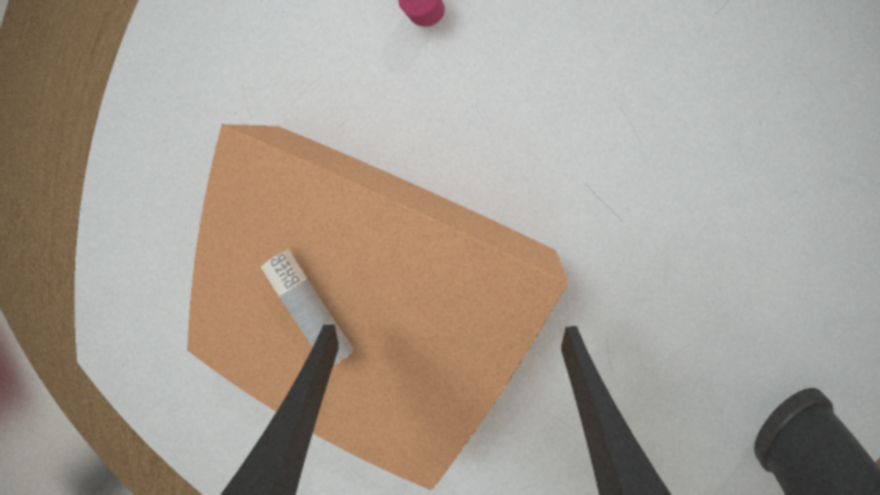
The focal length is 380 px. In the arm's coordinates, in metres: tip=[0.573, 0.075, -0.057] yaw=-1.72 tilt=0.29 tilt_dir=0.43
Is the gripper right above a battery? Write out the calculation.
Battery: pixel (303, 300)
Spot straight below the gripper: (458, 313)
Gap right in the image ≈ -0.079 m
Gap up in the image ≈ 0.006 m
Image right, in the arm's axes = (cos(yaw), sin(yaw)) = (cos(-1.72), sin(-1.72)) = (-0.149, -0.989)
Image up, in the arm's axes = (-sin(yaw), cos(yaw)) = (0.989, -0.149)
Move = gap right * image right + gap up * image up = -0.079 * (-0.149, -0.989) + 0.006 * (0.989, -0.149) = (0.018, 0.077) m
New position = tip + move = (0.573, 0.075) + (0.018, 0.077) = (0.591, 0.152) m
Distance to move = sqrt(0.018^2 + 0.077^2) = 0.079 m
Lined up (within 0.02 m)? 0.079 >= 0.02, so no
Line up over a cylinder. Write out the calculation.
Cylinder: pixel (422, 11)
Spot straight below the gripper: (458, 313)
Gap right in the image ≈ -0.028 m
Gap up in the image ≈ 0.163 m
Image right, in the arm's axes = (cos(yaw), sin(yaw)) = (cos(-1.72), sin(-1.72)) = (-0.149, -0.989)
Image up, in the arm's axes = (-sin(yaw), cos(yaw)) = (0.989, -0.149)
Move = gap right * image right + gap up * image up = -0.028 * (-0.149, -0.989) + 0.163 * (0.989, -0.149) = (0.165, 0.003) m
New position = tip + move = (0.573, 0.075) + (0.165, 0.003) = (0.738, 0.078) m
Distance to move = sqrt(0.165^2 + 0.003^2) = 0.165 m
Already lined up (within 0.02 m)? 0.165 >= 0.02, so no
